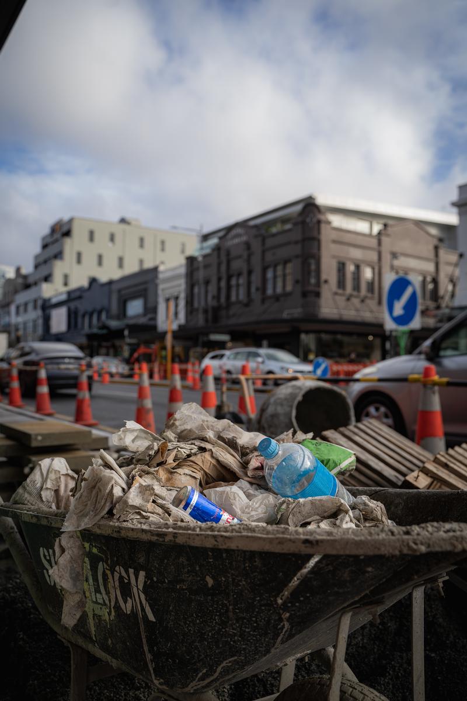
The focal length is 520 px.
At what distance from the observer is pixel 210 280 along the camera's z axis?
40.7 meters

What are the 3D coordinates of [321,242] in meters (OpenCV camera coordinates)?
(5.59, -6.81, 33.06)

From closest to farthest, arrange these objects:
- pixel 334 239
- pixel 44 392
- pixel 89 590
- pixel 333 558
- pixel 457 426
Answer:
pixel 333 558 → pixel 89 590 → pixel 457 426 → pixel 44 392 → pixel 334 239

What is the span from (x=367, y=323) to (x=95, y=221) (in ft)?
167

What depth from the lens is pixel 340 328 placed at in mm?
33031

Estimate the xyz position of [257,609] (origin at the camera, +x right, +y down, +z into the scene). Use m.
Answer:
(0.06, 0.69, 1.39)

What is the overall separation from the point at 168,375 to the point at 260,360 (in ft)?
30.5

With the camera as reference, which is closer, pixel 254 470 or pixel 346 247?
pixel 254 470

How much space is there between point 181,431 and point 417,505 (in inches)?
43.4

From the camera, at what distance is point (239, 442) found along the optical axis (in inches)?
95.3

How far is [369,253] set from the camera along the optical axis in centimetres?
3559

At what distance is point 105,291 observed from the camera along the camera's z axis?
184 feet

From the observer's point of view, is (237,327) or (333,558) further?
(237,327)

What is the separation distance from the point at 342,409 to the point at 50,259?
80921 mm

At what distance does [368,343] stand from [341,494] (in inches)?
1402

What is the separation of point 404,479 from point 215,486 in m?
1.37

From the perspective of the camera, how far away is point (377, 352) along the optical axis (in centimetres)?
3684

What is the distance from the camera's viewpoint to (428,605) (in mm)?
3170

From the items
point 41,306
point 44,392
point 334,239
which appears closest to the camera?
point 44,392

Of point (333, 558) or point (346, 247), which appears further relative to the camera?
point (346, 247)

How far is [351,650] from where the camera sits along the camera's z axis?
111 inches

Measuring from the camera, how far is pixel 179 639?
1505mm

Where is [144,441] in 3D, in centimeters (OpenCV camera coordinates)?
(-40, 40, 232)
